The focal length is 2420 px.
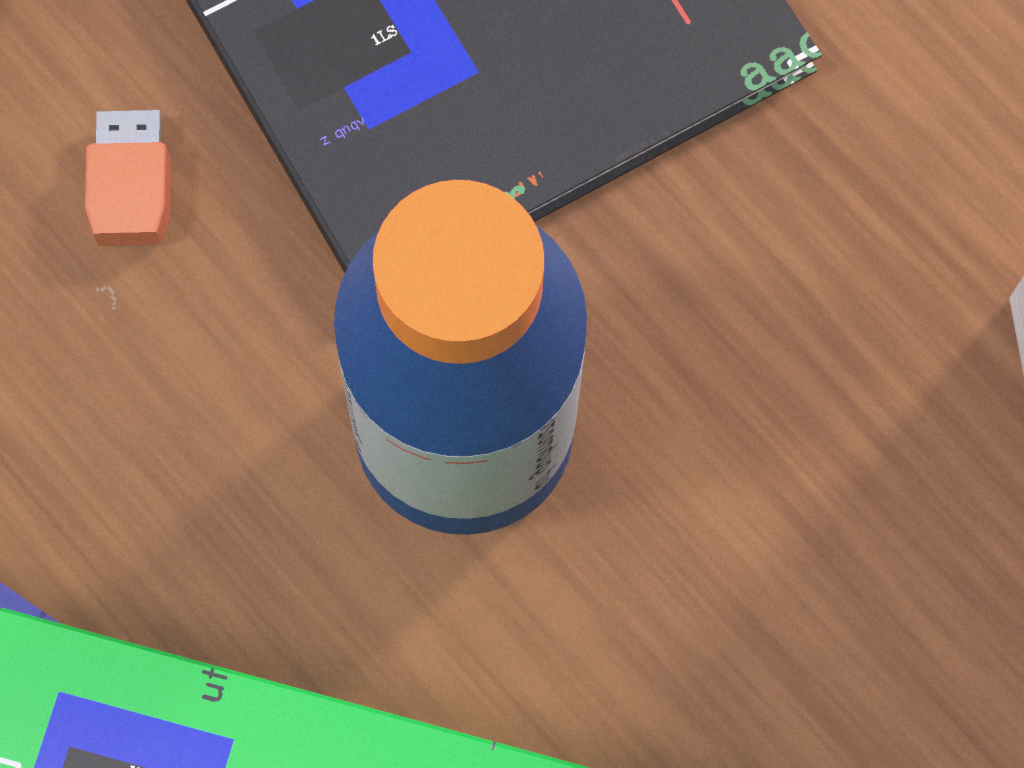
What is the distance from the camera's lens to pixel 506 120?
1.763 feet

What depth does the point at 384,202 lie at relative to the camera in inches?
20.92

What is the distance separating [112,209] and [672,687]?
0.525 ft

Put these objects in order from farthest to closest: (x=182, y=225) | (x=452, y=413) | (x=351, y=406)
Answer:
(x=182, y=225), (x=351, y=406), (x=452, y=413)

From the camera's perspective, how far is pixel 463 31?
544 mm

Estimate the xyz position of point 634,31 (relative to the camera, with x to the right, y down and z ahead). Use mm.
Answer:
(28, -79, 544)

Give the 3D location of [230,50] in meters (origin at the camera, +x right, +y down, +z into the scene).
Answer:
(-0.063, -0.075, 0.542)

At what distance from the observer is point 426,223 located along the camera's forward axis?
425 millimetres

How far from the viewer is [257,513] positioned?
52.0 centimetres

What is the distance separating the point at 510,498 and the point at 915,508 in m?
0.091

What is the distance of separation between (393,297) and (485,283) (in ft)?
0.053

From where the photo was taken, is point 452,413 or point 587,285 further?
point 587,285

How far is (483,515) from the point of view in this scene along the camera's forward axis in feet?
1.654

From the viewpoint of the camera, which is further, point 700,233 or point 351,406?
point 700,233

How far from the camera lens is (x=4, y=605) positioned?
0.514m

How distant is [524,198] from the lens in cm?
53.2

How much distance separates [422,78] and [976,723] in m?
0.185
